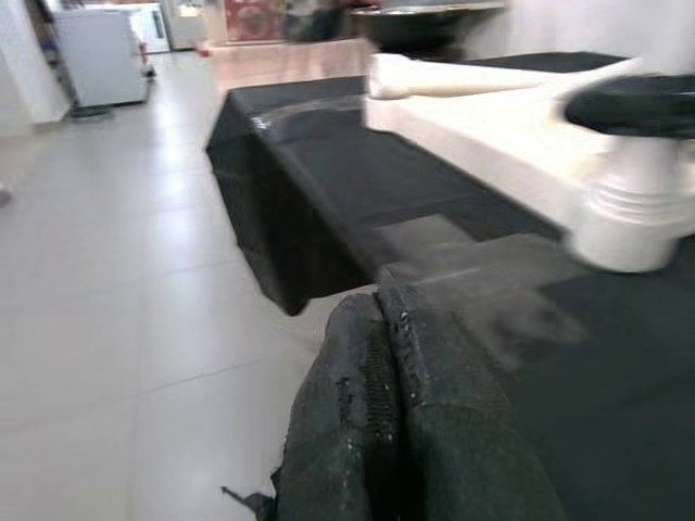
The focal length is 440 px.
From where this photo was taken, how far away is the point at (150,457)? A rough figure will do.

The point at (150,457) sits about 80 cm away.

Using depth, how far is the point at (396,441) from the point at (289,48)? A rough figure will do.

Around 96 cm, point to point.

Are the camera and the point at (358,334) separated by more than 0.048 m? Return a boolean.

True

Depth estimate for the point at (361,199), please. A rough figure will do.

Maybe 33 cm.

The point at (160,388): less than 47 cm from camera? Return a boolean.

False

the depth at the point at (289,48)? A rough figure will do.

About 89 cm from the camera.

